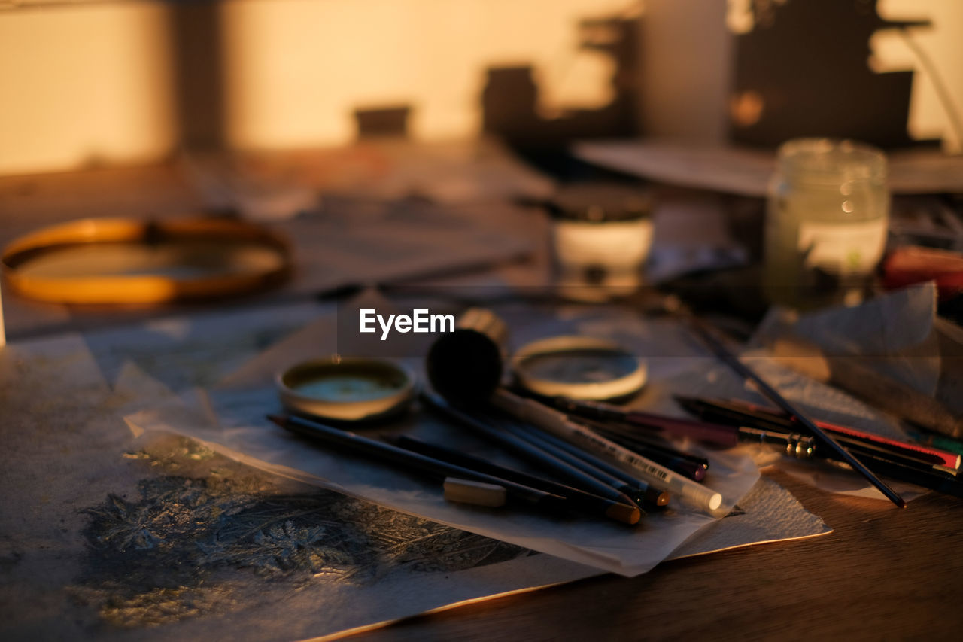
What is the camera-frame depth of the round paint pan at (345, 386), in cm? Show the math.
Edge pixels: (276, 387), (414, 390)
Actual span across the view ≈ 9.6 cm
Span in pixels = √((414 − 276)² + (390 − 387)²) = 138 px
Focal length ≈ 880 px
Depth = focal length × actual span ÷ span in pixels = 880 × 9.6 ÷ 138 = 61.2 cm
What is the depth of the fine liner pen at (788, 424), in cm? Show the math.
Edge pixels: (677, 401), (962, 465)
Actual span across the view ≈ 18.3 cm
Span in pixels = √((962 − 677)² + (465 − 401)²) = 292 px
Depth = focal length × actual span ÷ span in pixels = 880 × 18.3 ÷ 292 = 55.2 cm
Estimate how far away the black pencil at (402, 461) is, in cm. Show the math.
Edge pixels: (267, 416), (569, 510)
Actual span across the view ≈ 18.7 cm
Span in pixels = √((569 − 267)² + (510 − 416)²) = 316 px
Depth = focal length × actual span ÷ span in pixels = 880 × 18.7 ÷ 316 = 52.1 cm
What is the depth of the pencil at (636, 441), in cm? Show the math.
Edge pixels: (573, 419), (709, 464)
Actual span across the view ≈ 8.8 cm
Span in pixels = √((709 − 573)² + (464 − 419)²) = 143 px
Depth = focal length × actual span ÷ span in pixels = 880 × 8.8 ÷ 143 = 54.2 cm
